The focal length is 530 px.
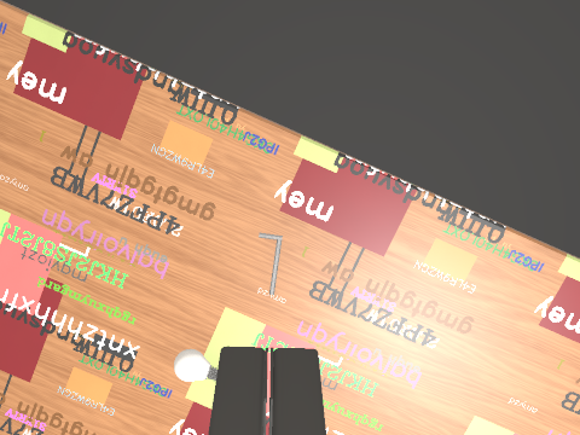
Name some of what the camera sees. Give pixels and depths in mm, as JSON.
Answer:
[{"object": "bulb", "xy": [193, 366], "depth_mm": 395}, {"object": "hex key", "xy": [276, 257], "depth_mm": 398}]

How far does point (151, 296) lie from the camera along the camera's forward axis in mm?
409

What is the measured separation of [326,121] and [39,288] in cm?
72.0

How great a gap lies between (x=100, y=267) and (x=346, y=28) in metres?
0.755

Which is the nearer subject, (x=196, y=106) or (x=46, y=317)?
(x=196, y=106)

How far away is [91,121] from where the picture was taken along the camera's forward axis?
385mm

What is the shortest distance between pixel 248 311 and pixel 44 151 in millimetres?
194

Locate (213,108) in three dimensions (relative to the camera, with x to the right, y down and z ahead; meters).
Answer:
(-0.055, -0.079, 0.382)

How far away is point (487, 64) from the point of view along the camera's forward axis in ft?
3.309

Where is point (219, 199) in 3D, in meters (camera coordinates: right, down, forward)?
(-0.053, -0.013, 0.394)

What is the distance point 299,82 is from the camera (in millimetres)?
1021

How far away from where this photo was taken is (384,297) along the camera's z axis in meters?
0.405

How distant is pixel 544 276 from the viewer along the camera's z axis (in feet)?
1.311

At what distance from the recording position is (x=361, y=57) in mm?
1010

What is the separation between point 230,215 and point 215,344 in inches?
4.09

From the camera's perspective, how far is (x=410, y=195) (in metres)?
0.390
